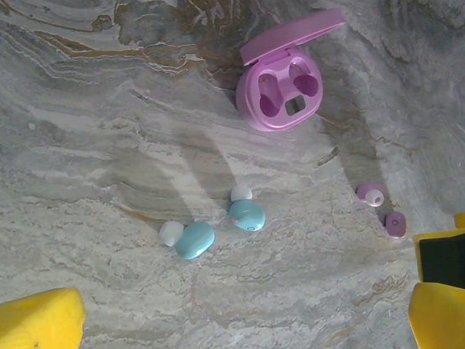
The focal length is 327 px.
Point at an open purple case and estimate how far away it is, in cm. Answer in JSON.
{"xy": [281, 90], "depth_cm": 18.5}
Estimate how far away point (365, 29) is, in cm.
25.1
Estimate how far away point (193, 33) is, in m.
0.173
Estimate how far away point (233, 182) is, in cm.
18.9
